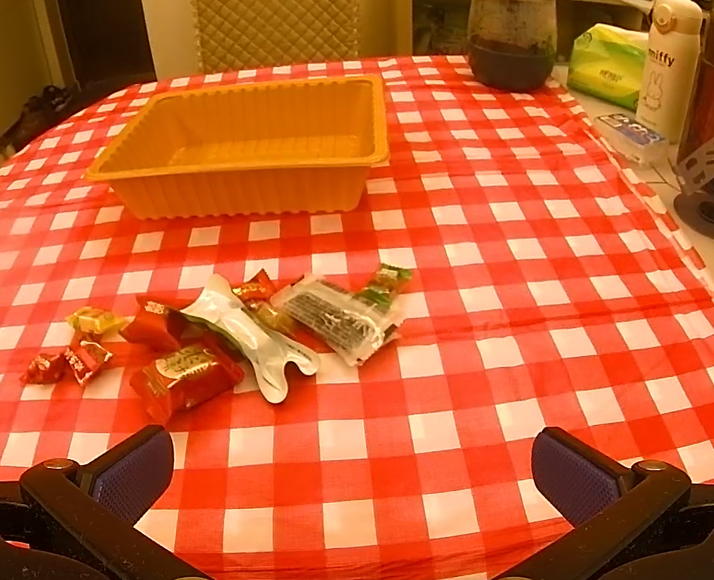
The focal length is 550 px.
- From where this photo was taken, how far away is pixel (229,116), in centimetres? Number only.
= 61.4
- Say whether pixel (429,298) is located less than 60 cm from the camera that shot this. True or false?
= True.
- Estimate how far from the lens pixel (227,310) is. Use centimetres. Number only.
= 37.7
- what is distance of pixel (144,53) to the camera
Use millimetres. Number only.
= 3013
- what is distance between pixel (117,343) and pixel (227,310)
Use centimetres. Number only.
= 9.6
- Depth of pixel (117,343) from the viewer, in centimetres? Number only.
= 39.0
